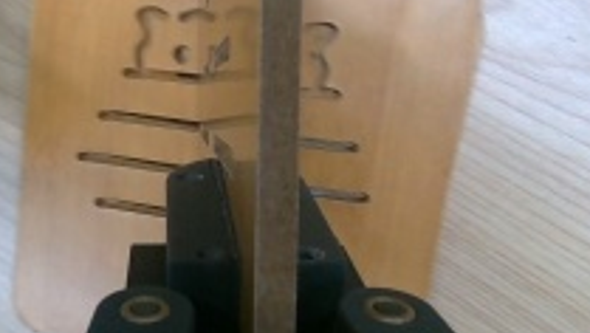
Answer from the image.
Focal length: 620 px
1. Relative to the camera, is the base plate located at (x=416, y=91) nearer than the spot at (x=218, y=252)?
nope
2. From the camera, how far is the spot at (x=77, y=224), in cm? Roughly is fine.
The camera is separated from the spot at (x=77, y=224) by 20cm.
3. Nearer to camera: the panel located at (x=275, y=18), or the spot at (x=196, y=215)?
In the depth comparison of the panel located at (x=275, y=18) and the spot at (x=196, y=215), the closer one is the panel located at (x=275, y=18).
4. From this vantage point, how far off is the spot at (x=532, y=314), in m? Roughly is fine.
In camera coordinates, the spot at (x=532, y=314) has a depth of 0.20m.
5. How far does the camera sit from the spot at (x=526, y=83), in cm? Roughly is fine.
From the viewpoint of this photo, the spot at (x=526, y=83) is 20cm away.
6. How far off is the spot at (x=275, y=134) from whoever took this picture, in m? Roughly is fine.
The camera is separated from the spot at (x=275, y=134) by 0.07m.
